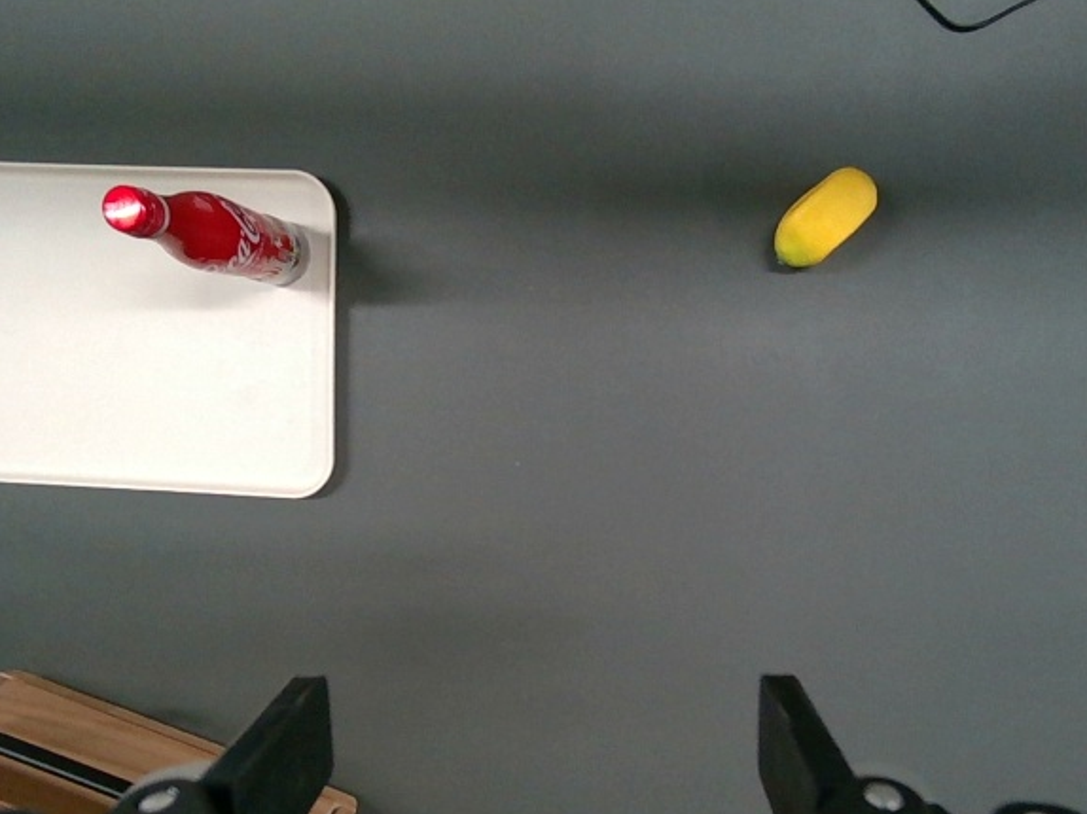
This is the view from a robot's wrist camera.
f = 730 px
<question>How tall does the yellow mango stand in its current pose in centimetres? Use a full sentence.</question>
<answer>In this pose, the height of the yellow mango is 4.5cm.</answer>
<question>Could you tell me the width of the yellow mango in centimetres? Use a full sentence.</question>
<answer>The estimated width of the yellow mango is 4.4cm.</answer>
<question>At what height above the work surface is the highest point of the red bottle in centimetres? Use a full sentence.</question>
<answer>The top of the red bottle is 18.9cm above the work surface.</answer>
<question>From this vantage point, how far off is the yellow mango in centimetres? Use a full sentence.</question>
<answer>The z-distance from the camera to the yellow mango is 53.2cm.</answer>
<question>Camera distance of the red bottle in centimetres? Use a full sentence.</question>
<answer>The distance between the lens and the red bottle is 45.6cm.</answer>
